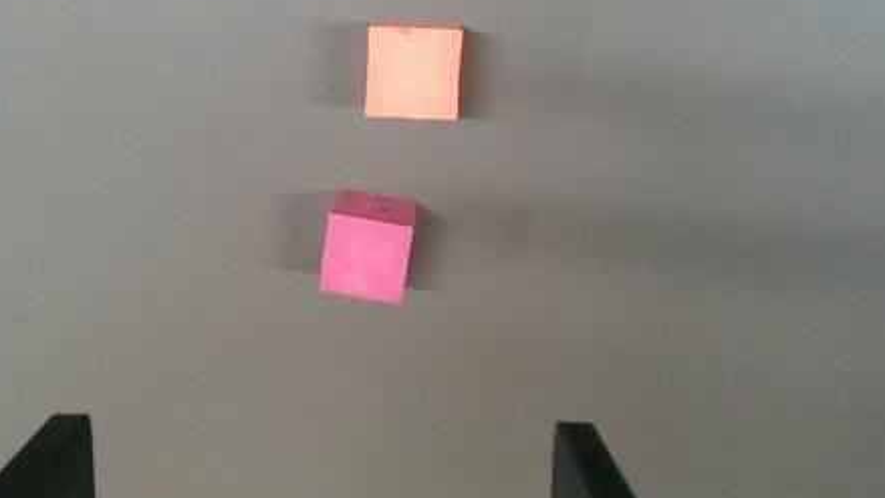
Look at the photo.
Q: If you index the photo as a matrix with rows counted from the top, does the pinkish-red cube at <369, 226> sit in an earlier row than the orange block at <414, 59>?
A: No
Q: Which is nearer to bumping into the top border of the picture: the pinkish-red cube at <369, 226> or the orange block at <414, 59>?
A: The orange block
